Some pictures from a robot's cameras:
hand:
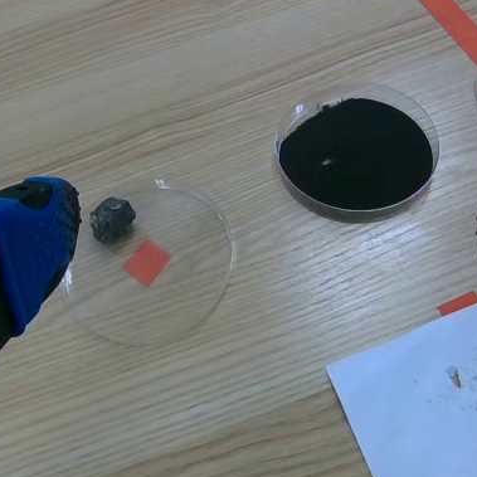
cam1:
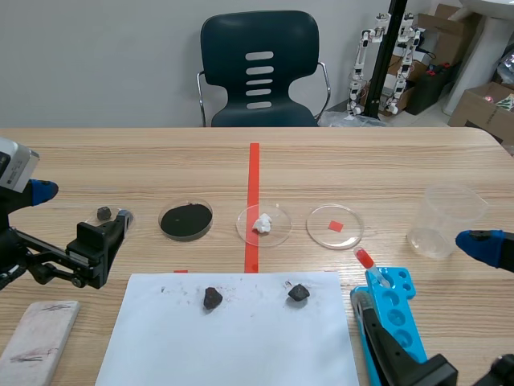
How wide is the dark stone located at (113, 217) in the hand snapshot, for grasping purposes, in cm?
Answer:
2.6 cm
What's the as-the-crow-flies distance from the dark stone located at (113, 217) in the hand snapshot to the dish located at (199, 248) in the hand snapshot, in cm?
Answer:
4.8 cm
